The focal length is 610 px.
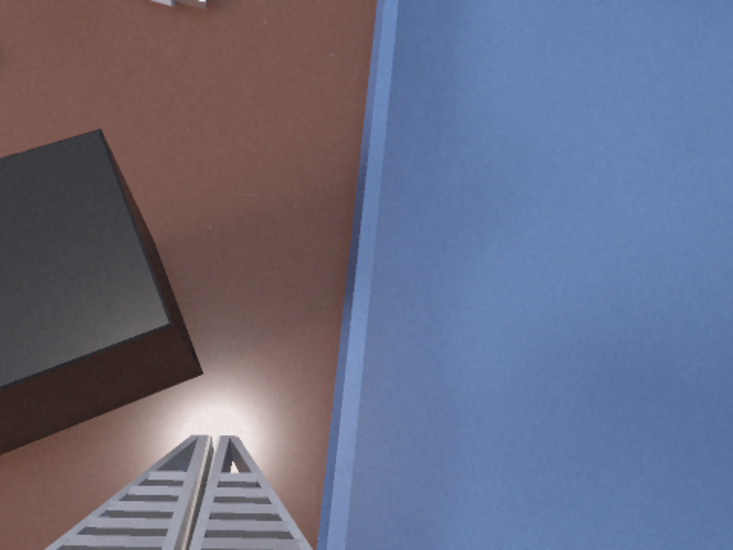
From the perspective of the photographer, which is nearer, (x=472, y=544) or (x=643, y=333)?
(x=472, y=544)

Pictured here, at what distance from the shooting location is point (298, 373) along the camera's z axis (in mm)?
193

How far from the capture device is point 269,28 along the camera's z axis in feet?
0.75

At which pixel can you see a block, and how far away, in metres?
[2,313], 0.114 metres

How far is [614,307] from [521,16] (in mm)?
120

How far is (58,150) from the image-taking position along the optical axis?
12.5 centimetres

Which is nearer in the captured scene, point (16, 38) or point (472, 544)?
point (472, 544)

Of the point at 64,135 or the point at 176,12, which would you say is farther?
the point at 176,12

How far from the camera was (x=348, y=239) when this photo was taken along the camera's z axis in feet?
0.69

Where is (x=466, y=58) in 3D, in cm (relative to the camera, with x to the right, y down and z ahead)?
(3.8, -8.2, 23.5)

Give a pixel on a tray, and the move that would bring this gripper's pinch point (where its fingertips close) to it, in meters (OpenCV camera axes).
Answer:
[587, 280], offset (0.105, -0.031, 0.098)

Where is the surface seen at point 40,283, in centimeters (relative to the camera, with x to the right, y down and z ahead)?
(-6.4, 0.2, 11.7)

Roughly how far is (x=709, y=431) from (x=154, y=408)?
0.18 meters

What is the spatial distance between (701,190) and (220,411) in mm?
192

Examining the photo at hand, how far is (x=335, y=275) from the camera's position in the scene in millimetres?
204

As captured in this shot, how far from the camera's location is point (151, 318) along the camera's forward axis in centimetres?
11.9

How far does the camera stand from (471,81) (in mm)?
232

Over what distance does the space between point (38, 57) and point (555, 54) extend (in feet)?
0.63

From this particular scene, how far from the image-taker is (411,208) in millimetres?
213
